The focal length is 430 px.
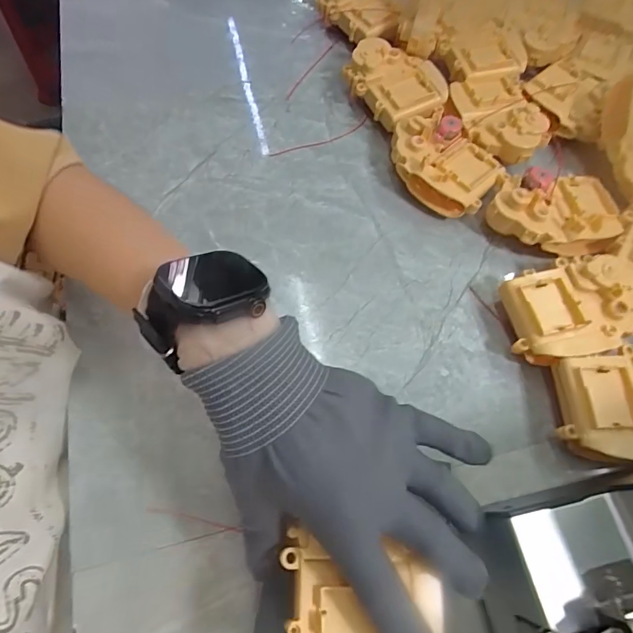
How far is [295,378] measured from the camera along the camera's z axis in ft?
0.65

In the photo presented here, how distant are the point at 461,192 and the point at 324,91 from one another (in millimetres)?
190

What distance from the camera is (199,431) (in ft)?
0.97

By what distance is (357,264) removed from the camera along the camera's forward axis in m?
0.35

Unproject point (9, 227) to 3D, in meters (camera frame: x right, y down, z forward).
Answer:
(-0.162, -0.047, 0.226)

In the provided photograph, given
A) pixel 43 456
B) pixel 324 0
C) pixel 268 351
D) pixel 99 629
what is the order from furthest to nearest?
pixel 324 0 > pixel 43 456 > pixel 99 629 > pixel 268 351

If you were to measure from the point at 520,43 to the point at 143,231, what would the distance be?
0.41 metres

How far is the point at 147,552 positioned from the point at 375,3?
20.95 inches

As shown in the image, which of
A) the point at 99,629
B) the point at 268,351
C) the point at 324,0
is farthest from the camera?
the point at 324,0

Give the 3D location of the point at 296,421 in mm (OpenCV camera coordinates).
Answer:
(-9, 46, 188)

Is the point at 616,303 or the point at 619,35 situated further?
the point at 619,35

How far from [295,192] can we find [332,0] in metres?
0.23

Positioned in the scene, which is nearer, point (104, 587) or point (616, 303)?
point (104, 587)

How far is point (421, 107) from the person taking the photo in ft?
1.27

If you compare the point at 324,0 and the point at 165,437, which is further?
the point at 324,0

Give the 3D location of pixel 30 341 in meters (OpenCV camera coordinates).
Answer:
(-0.169, 0.015, 0.253)

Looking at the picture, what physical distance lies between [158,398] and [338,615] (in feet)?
0.59

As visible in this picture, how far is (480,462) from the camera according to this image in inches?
9.25

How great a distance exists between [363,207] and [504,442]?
22.0 centimetres

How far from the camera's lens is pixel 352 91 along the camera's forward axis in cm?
41.7

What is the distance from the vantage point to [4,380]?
24.4 centimetres

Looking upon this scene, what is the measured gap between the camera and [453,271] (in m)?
0.35

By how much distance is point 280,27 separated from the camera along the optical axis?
489 millimetres
